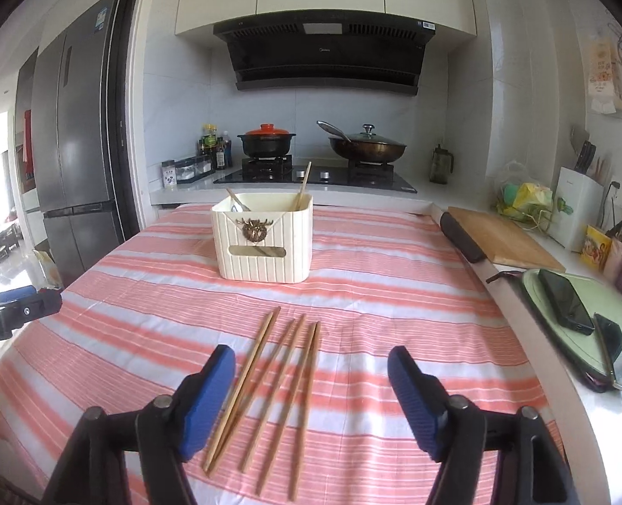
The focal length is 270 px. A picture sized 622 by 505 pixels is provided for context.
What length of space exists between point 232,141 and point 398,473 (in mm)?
1503

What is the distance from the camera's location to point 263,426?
0.209 m

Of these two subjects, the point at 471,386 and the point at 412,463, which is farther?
the point at 471,386

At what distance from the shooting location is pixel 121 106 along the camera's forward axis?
66.6 centimetres

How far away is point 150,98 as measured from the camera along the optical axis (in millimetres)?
766

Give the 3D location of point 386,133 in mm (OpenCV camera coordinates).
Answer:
(382, -613, 1216)

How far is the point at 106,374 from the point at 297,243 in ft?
1.117

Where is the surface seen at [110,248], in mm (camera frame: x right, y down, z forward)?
(-916, -42, 957)

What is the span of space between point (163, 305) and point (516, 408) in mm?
524

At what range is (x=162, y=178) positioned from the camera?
0.953 m

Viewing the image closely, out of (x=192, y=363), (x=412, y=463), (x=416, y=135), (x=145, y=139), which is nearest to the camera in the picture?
(x=412, y=463)

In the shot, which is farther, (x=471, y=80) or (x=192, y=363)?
(x=471, y=80)

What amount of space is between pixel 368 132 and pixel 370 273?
758mm

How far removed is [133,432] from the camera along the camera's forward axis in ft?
0.171

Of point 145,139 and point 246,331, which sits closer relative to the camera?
point 246,331

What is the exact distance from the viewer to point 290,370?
0.912 feet

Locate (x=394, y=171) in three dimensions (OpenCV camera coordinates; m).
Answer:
(0.435, -0.432, 1.298)

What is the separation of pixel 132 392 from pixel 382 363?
30.1 centimetres

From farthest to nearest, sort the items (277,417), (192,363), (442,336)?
(442,336) → (192,363) → (277,417)

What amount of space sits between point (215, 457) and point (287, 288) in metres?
0.286

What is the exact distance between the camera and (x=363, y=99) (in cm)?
115.8

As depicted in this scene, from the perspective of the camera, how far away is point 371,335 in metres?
0.328

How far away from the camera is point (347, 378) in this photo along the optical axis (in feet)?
0.883
